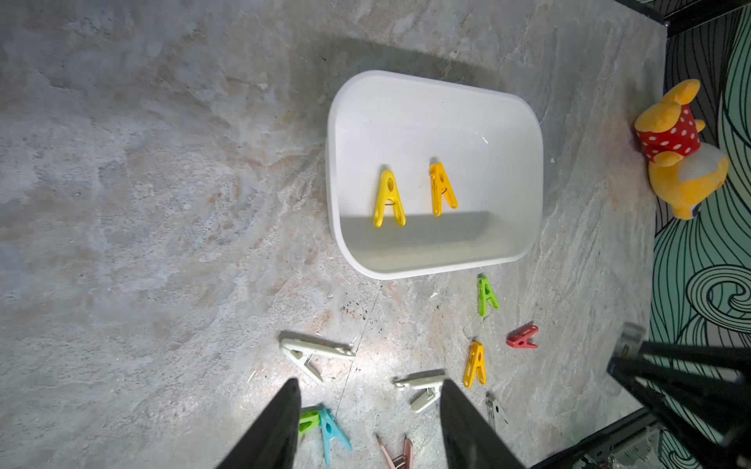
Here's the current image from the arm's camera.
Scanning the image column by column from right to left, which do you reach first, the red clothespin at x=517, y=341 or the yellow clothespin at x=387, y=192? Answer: the red clothespin
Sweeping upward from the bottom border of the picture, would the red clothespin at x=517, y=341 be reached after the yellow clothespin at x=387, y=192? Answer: no
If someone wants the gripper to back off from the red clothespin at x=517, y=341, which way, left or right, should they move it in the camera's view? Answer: left
